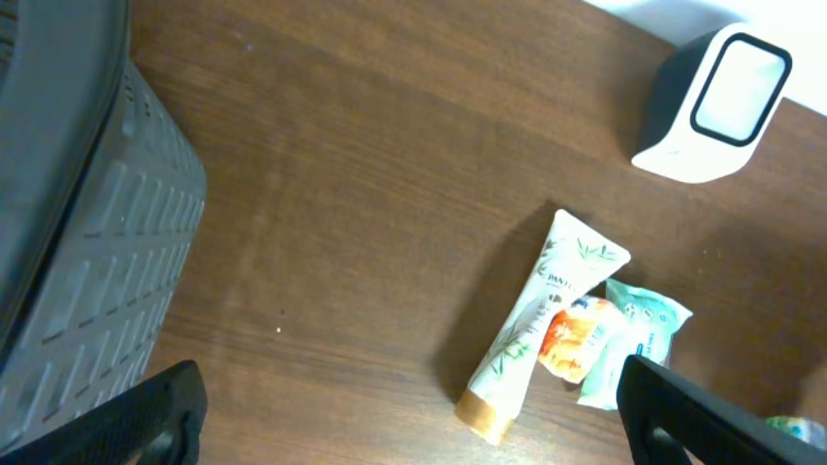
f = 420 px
required lateral move for the grey basket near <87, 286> = left
required lateral move for the tan cap = right
required lateral move for the green packet near <655, 314> = right
the green packet near <655, 314> approach depth from the fingertips (m) = 0.241
gripper-frame vertical shift to the tan cap (m; positive means up) = -0.226
